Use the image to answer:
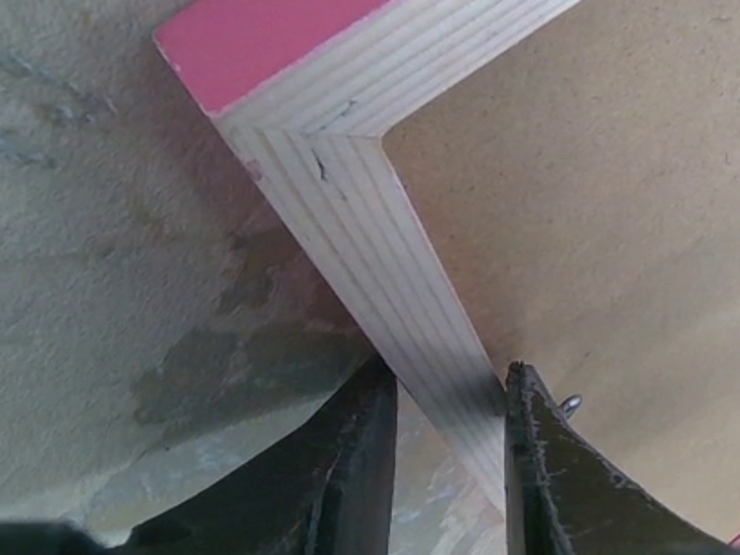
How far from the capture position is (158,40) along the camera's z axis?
87 mm

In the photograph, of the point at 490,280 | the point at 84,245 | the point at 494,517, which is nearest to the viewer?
the point at 494,517

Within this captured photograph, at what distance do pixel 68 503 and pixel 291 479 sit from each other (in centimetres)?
6.0

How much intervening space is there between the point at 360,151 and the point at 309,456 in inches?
1.48

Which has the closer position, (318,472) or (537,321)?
(318,472)

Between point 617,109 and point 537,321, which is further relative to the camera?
point 537,321

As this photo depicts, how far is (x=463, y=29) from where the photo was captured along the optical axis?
0.09 m

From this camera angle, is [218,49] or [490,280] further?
[490,280]

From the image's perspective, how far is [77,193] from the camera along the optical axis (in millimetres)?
98

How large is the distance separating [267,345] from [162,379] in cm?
1.7

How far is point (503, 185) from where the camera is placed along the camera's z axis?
0.12 meters

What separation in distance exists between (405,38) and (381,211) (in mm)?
24

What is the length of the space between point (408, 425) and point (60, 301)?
0.156 ft

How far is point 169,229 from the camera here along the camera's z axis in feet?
0.35

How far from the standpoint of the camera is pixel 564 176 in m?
0.12

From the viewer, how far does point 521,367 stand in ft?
0.47

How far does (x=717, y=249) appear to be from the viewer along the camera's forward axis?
0.554 feet

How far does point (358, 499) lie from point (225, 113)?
42 mm

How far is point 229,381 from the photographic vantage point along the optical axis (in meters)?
0.13

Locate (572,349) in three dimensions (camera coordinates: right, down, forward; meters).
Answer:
(0.044, 0.016, 0.166)

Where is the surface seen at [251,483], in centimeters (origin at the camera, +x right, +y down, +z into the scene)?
(-1.2, 2.2, 8.6)

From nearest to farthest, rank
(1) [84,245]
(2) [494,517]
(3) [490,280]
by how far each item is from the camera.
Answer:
1. (2) [494,517]
2. (1) [84,245]
3. (3) [490,280]

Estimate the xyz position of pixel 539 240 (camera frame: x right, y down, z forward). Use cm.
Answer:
(3.0, -0.6, 13.3)
